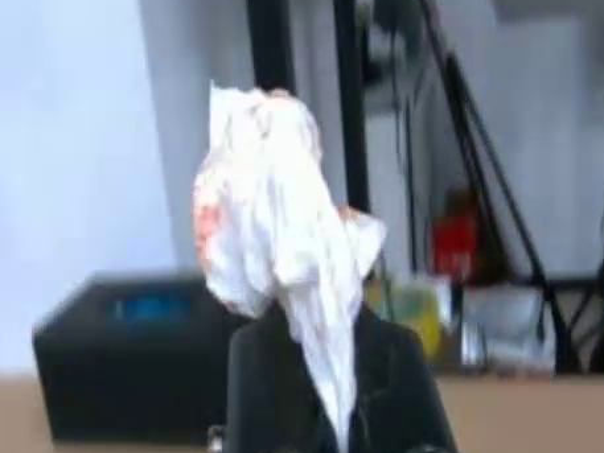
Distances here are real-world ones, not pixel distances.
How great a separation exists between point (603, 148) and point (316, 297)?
110.69 inches

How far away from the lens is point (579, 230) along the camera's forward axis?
8.984ft

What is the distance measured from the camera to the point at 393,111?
1.758 meters

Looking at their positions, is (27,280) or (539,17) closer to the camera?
(27,280)

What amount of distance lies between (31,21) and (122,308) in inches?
9.56

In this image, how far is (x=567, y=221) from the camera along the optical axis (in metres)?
2.744

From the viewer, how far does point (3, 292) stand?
0.747 m

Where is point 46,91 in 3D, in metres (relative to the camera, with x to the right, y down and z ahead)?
(-0.271, -0.106, 0.675)

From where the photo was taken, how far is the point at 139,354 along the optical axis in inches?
22.39

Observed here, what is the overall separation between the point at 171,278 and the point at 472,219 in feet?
7.136

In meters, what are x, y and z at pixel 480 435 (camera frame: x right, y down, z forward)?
(0.153, 0.136, 0.557)

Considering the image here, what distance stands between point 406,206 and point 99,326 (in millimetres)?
1297

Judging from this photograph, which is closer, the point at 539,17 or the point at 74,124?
the point at 74,124

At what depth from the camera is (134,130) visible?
66.6 cm

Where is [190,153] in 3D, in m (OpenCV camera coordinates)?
(-0.128, -0.061, 0.737)

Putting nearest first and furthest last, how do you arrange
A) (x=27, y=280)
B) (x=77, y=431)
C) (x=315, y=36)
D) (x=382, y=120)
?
(x=77, y=431), (x=27, y=280), (x=315, y=36), (x=382, y=120)

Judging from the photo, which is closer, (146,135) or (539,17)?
(146,135)

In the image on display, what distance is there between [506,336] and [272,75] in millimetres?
1349

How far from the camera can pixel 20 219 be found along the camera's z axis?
71.9 centimetres

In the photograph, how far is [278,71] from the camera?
746 mm

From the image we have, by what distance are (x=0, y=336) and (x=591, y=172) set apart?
2466 millimetres

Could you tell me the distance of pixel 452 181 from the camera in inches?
109.94

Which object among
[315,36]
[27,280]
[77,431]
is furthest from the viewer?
[315,36]
